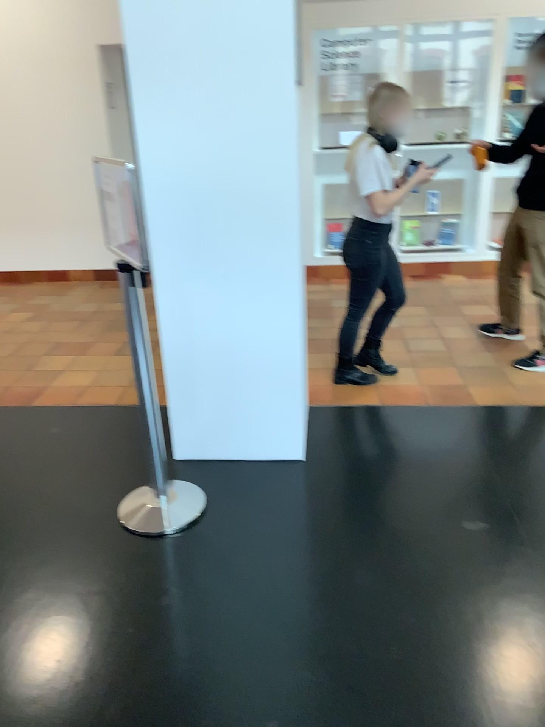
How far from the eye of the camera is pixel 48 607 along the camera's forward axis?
6.57ft

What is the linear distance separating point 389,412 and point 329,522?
1.02m

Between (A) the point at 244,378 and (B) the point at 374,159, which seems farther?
(B) the point at 374,159

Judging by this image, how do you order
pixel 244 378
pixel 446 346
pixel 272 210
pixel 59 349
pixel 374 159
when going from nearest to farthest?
1. pixel 272 210
2. pixel 244 378
3. pixel 374 159
4. pixel 446 346
5. pixel 59 349

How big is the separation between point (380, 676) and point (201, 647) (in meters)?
0.53

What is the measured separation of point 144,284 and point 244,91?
31.4 inches

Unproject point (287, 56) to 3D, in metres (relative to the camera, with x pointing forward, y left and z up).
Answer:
(2.16, -0.06, 1.07)

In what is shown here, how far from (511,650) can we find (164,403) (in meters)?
1.59

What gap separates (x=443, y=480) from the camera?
261cm

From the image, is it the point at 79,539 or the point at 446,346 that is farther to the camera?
the point at 446,346

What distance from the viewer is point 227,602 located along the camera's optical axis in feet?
6.52

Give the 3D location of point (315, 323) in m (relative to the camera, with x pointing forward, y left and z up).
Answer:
(4.60, -0.33, 0.24)

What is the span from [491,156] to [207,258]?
204cm

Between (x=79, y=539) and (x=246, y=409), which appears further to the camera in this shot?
(x=246, y=409)

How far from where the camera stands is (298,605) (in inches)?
77.4

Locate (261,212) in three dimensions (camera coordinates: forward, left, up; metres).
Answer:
(2.37, 0.04, 0.56)

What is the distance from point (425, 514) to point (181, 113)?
181 cm

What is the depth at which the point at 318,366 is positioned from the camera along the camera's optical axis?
3.83 metres

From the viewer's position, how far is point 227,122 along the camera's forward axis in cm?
225

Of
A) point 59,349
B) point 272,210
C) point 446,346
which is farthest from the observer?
point 59,349

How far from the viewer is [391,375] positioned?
3621mm

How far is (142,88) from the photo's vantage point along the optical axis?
224 cm

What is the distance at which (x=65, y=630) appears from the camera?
1909 mm
